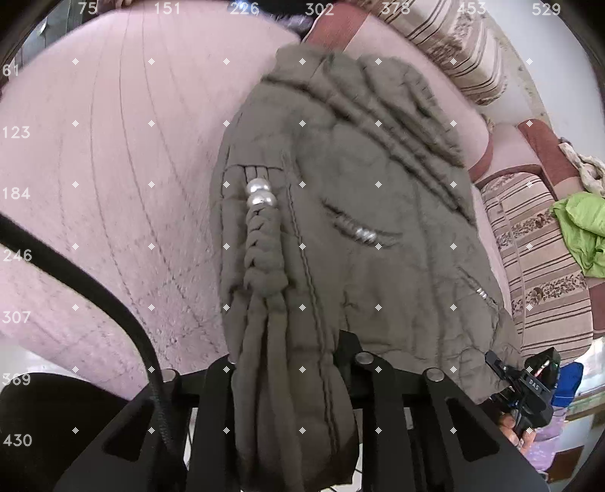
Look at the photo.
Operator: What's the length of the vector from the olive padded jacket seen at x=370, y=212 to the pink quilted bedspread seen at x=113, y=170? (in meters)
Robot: 0.213 m
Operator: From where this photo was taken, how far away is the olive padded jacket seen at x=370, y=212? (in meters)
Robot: 0.198 m
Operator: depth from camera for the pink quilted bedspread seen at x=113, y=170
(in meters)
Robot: 0.118 m
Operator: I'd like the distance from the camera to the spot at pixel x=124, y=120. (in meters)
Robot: 0.132 m
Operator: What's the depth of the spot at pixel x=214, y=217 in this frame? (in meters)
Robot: 0.104 m
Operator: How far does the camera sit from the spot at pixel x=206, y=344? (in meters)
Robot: 0.122 m
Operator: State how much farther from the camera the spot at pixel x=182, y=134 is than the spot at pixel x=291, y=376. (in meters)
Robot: 0.093 m
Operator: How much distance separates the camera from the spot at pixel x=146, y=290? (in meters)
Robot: 0.113 m
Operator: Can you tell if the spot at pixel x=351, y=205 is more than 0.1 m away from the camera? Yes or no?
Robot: yes
